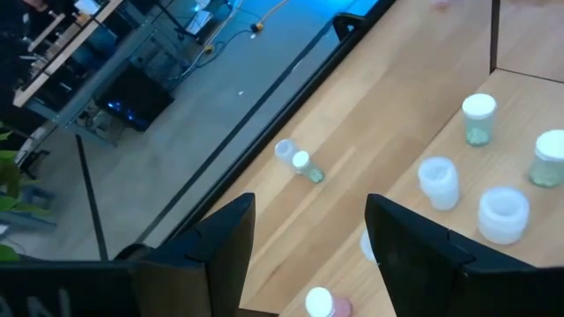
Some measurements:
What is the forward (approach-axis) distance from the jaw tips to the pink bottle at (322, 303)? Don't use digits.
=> Ten centimetres
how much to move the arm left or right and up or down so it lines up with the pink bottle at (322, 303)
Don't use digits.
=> Right two centimetres, then down fifteen centimetres
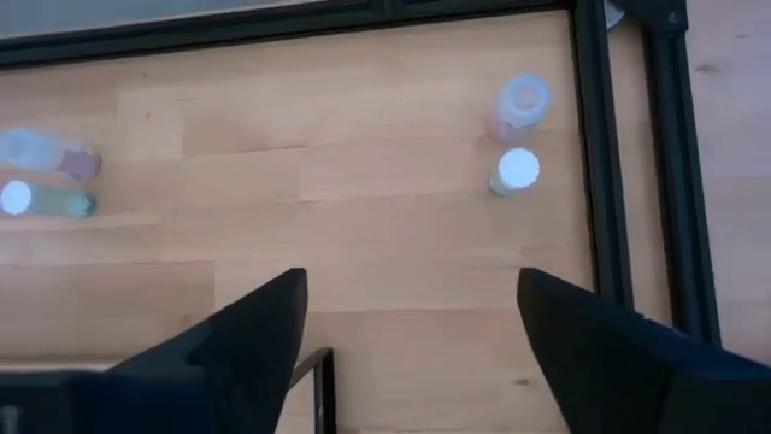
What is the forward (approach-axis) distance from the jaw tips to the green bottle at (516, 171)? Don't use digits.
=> Sixteen centimetres
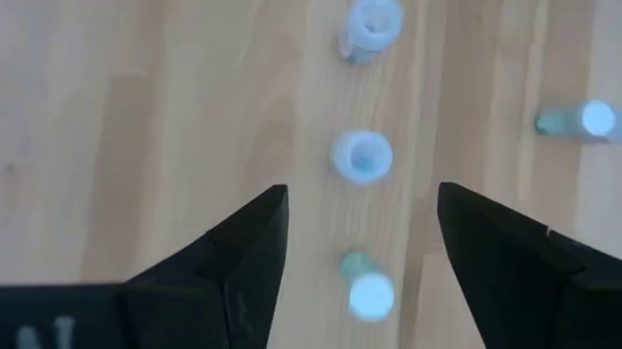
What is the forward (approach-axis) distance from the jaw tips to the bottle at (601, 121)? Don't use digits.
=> Seventeen centimetres
